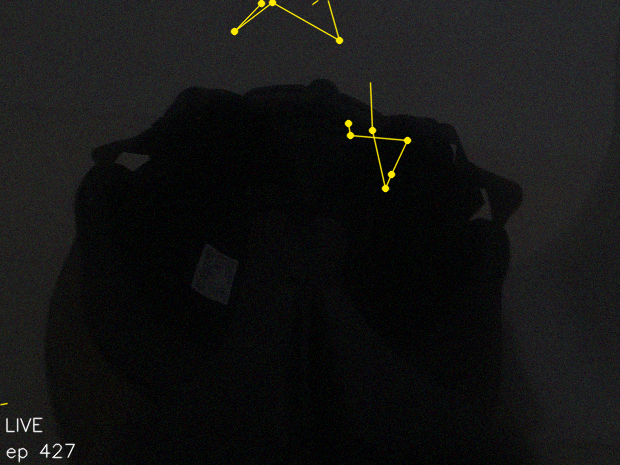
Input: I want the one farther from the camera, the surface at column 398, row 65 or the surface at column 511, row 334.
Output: The surface at column 398, row 65 sits farther back.
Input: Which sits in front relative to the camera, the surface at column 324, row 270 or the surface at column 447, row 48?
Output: The closer one is the surface at column 324, row 270.
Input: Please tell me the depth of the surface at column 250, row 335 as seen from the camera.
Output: Approximately 8.7 centimeters.
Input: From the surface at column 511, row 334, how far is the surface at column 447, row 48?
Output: Straight line: 46.3 centimeters.
